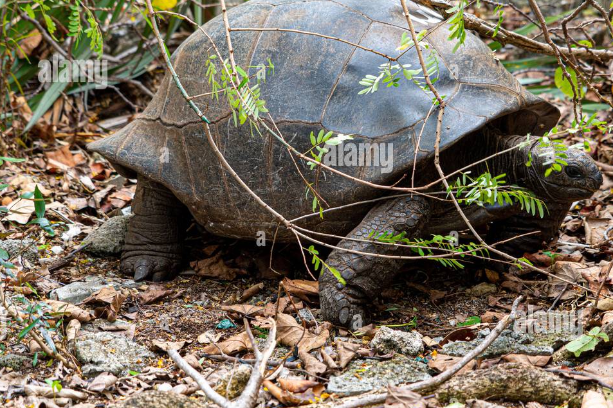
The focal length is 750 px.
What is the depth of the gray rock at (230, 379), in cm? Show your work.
Opposite edges: (249, 364), (220, 395)
Actual size ≈ 17.6 cm
Size in the image = √((249 - 220)² + (395 - 364)²) = 42 px
Distance = focal length · actual size / size in the image = 750 · 17.6 / 42 = 314.3 cm
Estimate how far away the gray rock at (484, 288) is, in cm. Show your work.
Opposite edges: (467, 293), (496, 285)
Actual size ≈ 17.4 cm
Size in the image = √((496 - 467)² + (293 - 285)²) = 30 px
Distance = focal length · actual size / size in the image = 750 · 17.4 / 30 = 435.0 cm
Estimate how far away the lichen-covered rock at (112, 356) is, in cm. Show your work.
Opposite edges: (74, 354), (151, 352)
Actual size ≈ 35.5 cm
Size in the image = √((151 - 74)² + (354 - 352)²) = 77 px
Distance = focal length · actual size / size in the image = 750 · 35.5 / 77 = 345.8 cm
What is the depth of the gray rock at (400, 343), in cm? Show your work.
Opposite edges: (371, 339), (424, 346)
Actual size ≈ 25.5 cm
Size in the image = √((424 - 371)² + (346 - 339)²) = 53 px
Distance = focal length · actual size / size in the image = 750 · 25.5 / 53 = 360.8 cm
